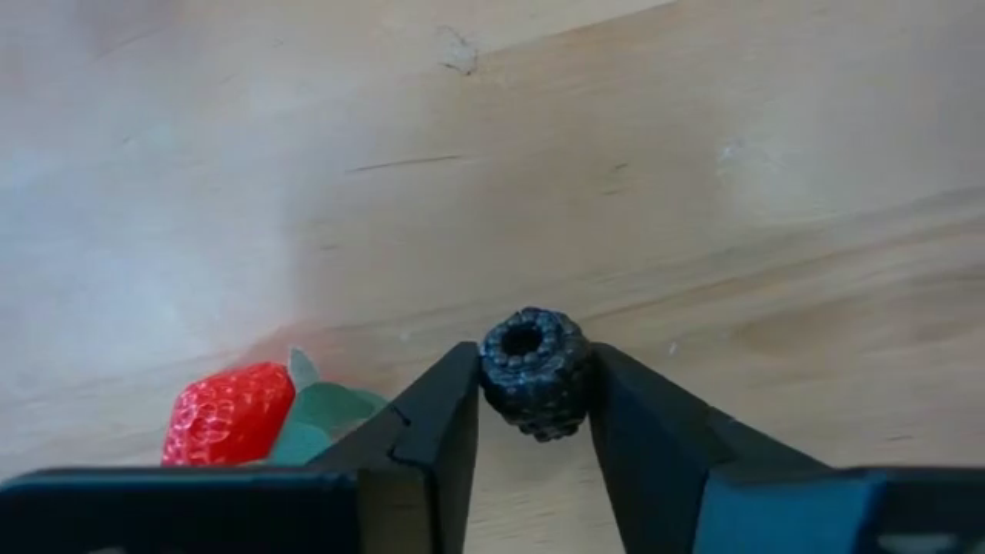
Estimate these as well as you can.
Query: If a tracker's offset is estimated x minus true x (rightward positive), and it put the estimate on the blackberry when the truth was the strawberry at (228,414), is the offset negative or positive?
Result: positive
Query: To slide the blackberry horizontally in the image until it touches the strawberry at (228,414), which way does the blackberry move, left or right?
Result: left
